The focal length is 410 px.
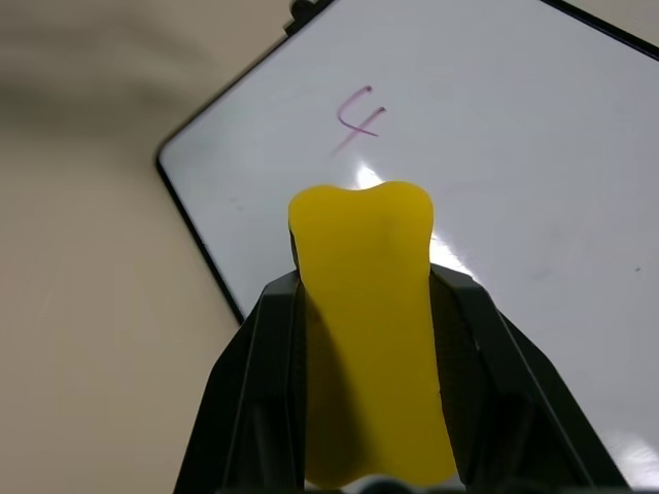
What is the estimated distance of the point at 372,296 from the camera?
90 millimetres

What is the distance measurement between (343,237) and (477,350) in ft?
0.13

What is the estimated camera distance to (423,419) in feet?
0.27

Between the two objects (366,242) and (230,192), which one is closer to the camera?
(366,242)

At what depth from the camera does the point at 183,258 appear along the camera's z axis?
0.20m

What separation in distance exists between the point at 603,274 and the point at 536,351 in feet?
0.34

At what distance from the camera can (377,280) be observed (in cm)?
9.1

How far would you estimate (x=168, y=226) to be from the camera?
21.2 centimetres

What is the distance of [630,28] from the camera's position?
0.556 feet

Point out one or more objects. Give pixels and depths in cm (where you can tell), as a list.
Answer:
- whiteboard (534,153)
- eraser (369,336): 8.7 cm

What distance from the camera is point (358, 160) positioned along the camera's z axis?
0.19 m

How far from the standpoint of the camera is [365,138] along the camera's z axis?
7.70 inches

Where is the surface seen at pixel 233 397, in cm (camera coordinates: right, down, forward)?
(-1.4, 2.3, 6.2)

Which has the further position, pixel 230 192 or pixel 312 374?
pixel 230 192

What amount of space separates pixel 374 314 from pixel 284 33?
0.20m

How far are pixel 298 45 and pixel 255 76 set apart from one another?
29mm

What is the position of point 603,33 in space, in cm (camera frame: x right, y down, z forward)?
(12.0, -9.2, 17.3)

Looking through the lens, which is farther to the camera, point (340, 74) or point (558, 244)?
point (340, 74)
